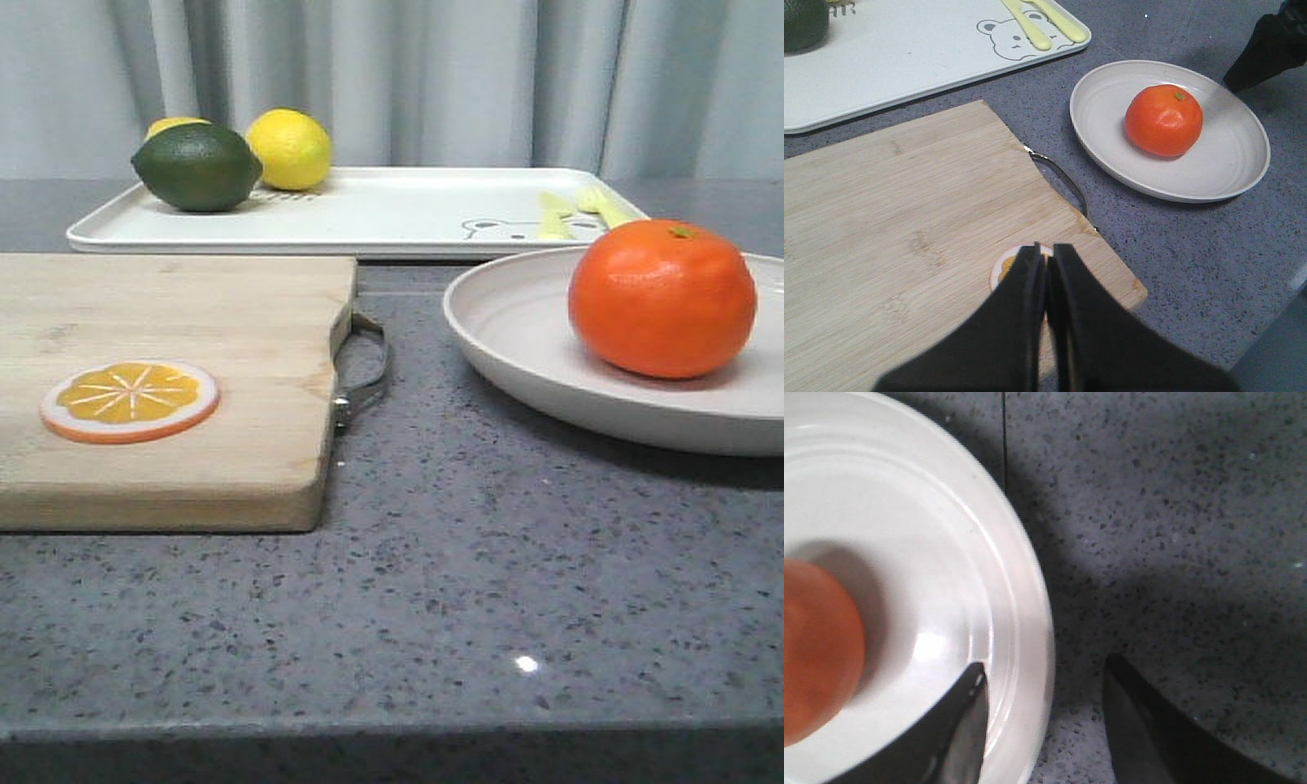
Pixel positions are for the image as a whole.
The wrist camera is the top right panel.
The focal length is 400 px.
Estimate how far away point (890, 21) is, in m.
0.483
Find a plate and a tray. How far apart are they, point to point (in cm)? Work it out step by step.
Plate: pixel (1225, 163), depth: about 40.4 cm
Tray: pixel (931, 58), depth: about 44.7 cm
Difference in the image plane: about 32.9 cm
Depth difference = 44.7 - 40.4 = 4.3 cm
Straight-line distance = sqrt(difference in the image plane^2 + depth difference^2) = sqrt(32.9^2 + 4.3^2) = 33.2 cm
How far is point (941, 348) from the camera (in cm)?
6.7
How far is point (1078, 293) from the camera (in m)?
0.090
